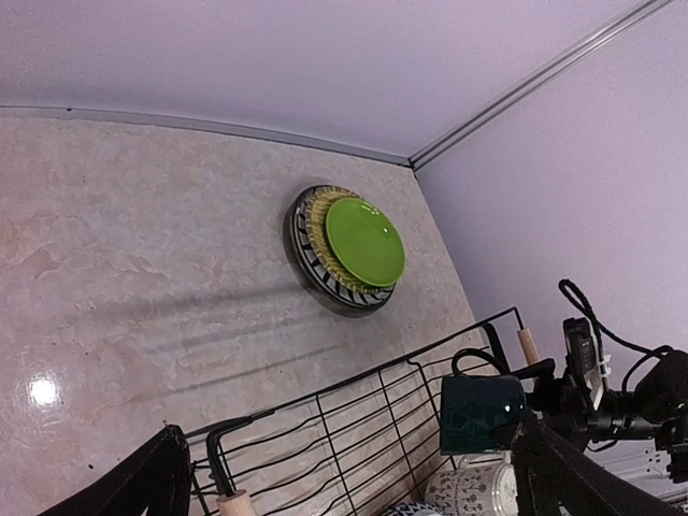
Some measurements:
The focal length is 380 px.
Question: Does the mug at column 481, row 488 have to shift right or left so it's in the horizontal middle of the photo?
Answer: left

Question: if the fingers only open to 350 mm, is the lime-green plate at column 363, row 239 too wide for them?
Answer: no

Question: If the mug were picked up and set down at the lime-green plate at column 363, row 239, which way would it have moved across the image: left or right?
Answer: left

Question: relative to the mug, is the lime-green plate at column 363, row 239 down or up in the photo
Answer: up

